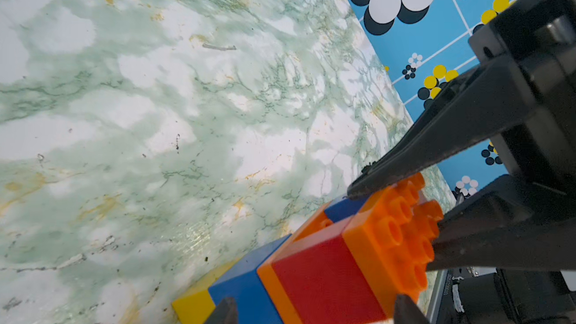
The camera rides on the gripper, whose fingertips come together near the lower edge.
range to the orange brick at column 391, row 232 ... 4 inches
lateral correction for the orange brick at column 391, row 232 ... right
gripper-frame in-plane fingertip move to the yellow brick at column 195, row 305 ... left by 2 inches / down by 2 inches
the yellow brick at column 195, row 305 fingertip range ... 4 inches
